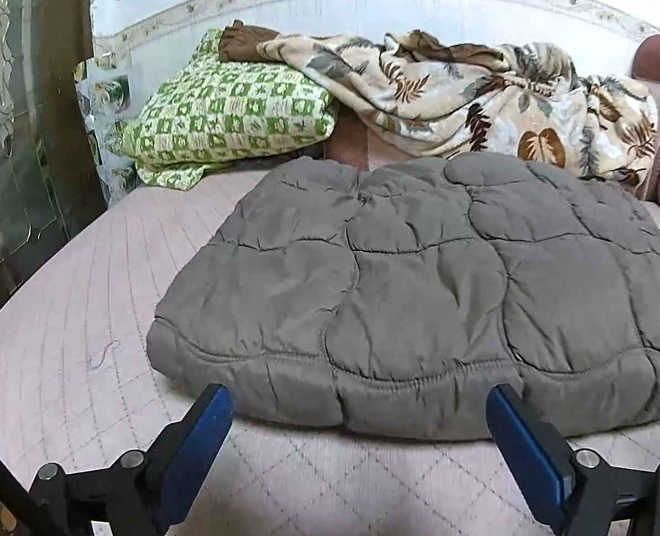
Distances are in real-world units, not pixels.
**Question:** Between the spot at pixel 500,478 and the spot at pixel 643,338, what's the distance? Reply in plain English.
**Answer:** Looks like 5.0 inches.

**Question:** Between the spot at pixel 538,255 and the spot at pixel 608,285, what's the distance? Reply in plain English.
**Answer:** Looks like 2.2 inches.

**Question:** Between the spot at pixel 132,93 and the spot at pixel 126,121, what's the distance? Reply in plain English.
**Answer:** Looks like 3.8 inches.

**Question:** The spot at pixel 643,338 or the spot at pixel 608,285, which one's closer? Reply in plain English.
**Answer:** The spot at pixel 643,338 is nearer.

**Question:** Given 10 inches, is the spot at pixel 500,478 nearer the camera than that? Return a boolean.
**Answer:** True

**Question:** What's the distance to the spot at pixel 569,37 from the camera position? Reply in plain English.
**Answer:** Its depth is about 25.8 inches.

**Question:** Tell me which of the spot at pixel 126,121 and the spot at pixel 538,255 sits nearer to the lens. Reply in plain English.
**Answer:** Going with the spot at pixel 538,255.

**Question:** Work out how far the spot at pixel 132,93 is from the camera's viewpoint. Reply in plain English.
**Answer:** Approximately 33.9 inches.

